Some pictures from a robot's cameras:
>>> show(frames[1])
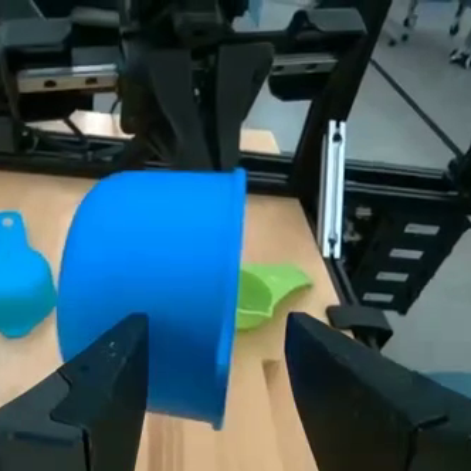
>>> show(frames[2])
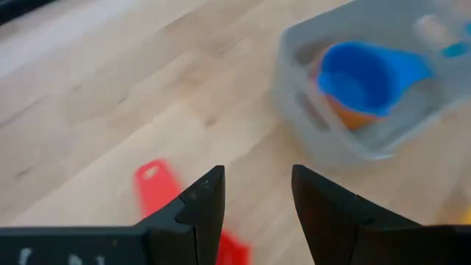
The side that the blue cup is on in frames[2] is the right.
